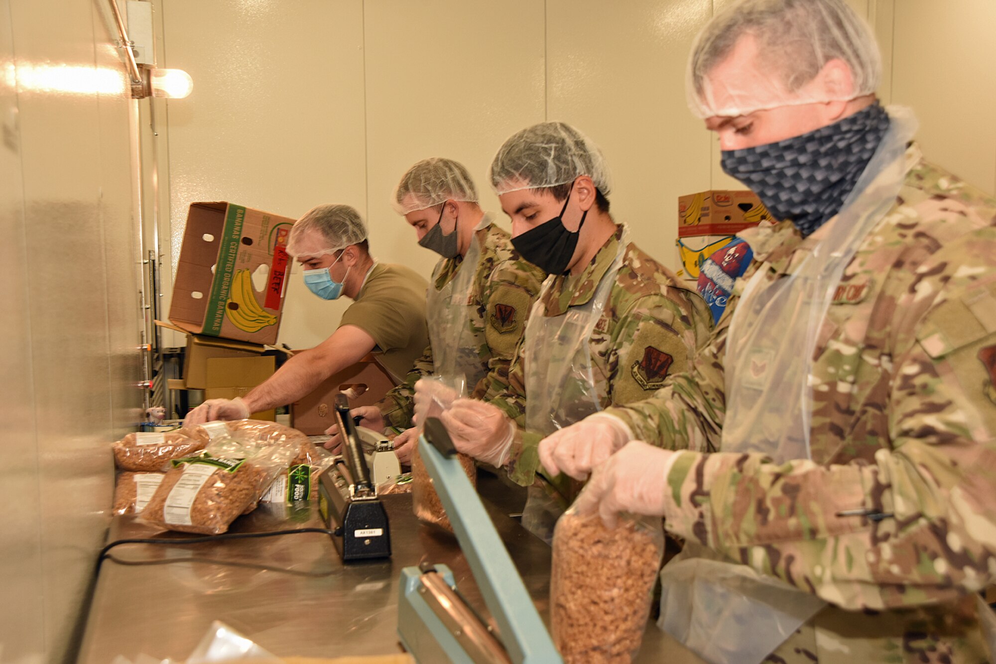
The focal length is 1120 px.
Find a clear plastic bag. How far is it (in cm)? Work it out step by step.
Pixel: (215, 488)
Opposite edges: (141, 518), (295, 453)
Size in the image = sqrt((295 - 141)^2 + (518 - 453)^2) = 167 px
Physical size ≈ 29.5 cm
Distance from the camera = focal length * physical size / size in the image = 1120 * 29.5 / 167 = 197.8 cm
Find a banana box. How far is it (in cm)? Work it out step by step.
Pixel: (231, 272)
Opposite edges: (225, 338), (238, 205)
Size in the image = sqrt((238 - 225)^2 + (338 - 205)^2) = 134 px
Physical size ≈ 38.9 cm
Distance from the camera = focal length * physical size / size in the image = 1120 * 38.9 / 134 = 325.1 cm
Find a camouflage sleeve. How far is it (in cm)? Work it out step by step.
Pixel: (632, 364)
Opposite edges: (509, 475), (700, 302)
Size in the image = sqrt((700 - 509)^2 + (475 - 302)^2) = 258 px
Physical size ≈ 47.0 cm
Distance from the camera = focal length * physical size / size in the image = 1120 * 47.0 / 258 = 204.0 cm
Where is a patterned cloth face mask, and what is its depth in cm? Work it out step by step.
Pixel: (810, 168)
Opposite edges: (755, 192), (886, 130)
Size in the image = sqrt((886 - 755)^2 + (192 - 130)^2) = 145 px
Physical size ≈ 19.9 cm
Distance from the camera = focal length * physical size / size in the image = 1120 * 19.9 / 145 = 153.7 cm
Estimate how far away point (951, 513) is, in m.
1.30
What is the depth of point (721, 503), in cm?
137.9
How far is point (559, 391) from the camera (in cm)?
222.9
